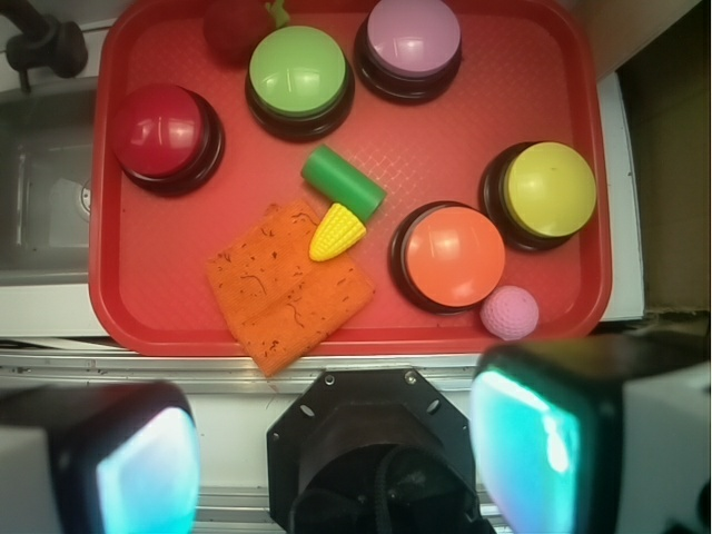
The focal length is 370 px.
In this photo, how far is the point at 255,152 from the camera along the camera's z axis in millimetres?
288

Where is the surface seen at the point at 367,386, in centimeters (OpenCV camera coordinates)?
(2.1, 8.2, 26.2)

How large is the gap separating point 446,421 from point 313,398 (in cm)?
9.5

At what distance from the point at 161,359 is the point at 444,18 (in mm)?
338

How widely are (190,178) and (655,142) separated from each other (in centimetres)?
38.6

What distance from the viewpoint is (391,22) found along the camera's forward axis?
0.264 meters

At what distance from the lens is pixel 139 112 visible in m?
0.258

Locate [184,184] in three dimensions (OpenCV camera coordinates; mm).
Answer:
(-118, -68, 278)

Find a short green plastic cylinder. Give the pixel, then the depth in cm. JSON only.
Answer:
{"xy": [344, 183], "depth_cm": 26.4}

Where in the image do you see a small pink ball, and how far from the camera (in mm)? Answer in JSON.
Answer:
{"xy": [512, 312], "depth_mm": 255}

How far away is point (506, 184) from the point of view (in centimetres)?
26.2

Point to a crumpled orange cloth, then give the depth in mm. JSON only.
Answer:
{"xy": [287, 286], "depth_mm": 270}

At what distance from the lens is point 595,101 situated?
0.288 metres

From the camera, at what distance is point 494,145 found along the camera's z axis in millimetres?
294

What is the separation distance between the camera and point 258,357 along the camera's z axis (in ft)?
0.851

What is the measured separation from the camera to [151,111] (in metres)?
0.258

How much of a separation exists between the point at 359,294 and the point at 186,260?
0.137 m

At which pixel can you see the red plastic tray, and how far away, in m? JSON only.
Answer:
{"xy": [124, 302], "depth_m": 0.282}
